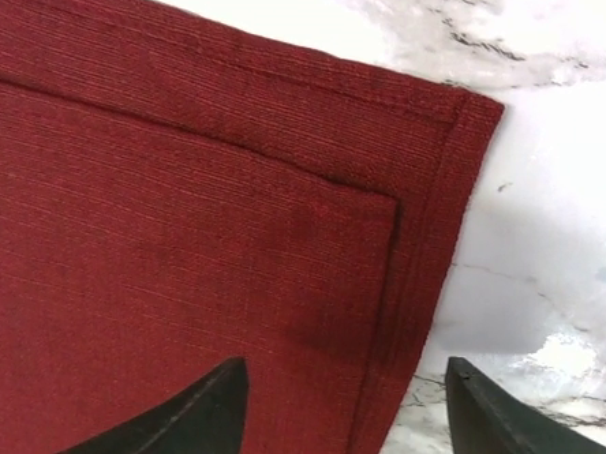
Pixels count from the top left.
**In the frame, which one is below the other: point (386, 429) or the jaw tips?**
point (386, 429)

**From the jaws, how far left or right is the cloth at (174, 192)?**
4.9 cm left

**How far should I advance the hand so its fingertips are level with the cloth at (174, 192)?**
about 4.1 cm

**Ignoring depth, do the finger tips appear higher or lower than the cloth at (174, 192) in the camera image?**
lower

